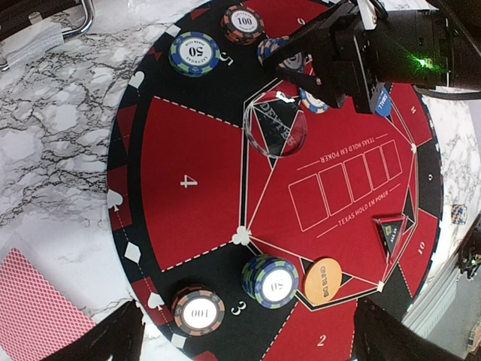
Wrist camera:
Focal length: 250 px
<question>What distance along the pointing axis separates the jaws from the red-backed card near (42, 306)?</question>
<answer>19 millimeters.</answer>
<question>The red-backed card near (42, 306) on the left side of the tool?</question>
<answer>Yes.</answer>
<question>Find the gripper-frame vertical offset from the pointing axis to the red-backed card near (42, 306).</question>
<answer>Down 49 millimeters.</answer>
